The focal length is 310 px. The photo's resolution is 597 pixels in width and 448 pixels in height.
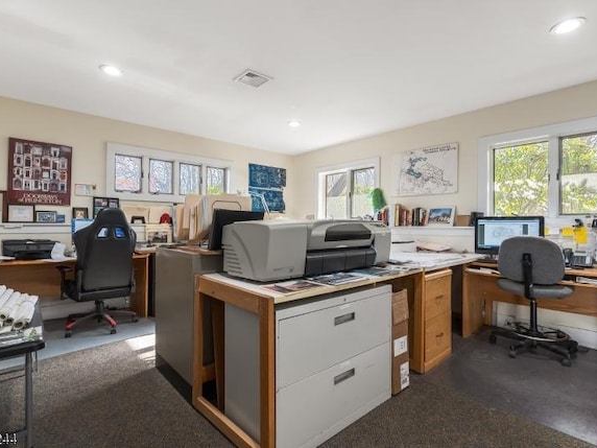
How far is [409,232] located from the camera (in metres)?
3.95

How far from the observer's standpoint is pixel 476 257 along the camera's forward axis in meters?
3.04

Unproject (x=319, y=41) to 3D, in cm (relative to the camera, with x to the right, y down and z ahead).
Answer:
(15, -129, 220)

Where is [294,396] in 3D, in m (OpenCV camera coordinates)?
(-0.02, 0.75, 1.35)

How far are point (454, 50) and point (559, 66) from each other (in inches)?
38.2

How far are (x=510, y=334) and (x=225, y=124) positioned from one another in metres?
3.79

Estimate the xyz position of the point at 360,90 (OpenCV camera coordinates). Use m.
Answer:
(0.60, -1.28, 3.00)

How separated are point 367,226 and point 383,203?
95.4 inches

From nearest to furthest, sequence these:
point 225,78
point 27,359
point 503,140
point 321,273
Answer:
1. point 27,359
2. point 321,273
3. point 225,78
4. point 503,140

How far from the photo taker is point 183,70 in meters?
2.61

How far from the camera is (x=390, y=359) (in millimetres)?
1866

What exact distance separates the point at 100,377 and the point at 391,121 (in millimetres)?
3830

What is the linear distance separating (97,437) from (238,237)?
1.19 metres

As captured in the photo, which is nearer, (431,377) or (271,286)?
(271,286)

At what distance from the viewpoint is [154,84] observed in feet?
9.37

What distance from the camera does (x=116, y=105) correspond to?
338cm

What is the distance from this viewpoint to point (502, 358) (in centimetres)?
247

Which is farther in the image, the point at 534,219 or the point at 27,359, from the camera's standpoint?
the point at 534,219

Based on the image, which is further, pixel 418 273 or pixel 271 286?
pixel 418 273

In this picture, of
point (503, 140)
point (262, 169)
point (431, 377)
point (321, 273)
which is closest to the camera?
point (321, 273)

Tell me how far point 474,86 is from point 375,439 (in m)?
2.96

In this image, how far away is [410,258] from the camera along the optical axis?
2.76m

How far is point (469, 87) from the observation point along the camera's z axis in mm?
2909
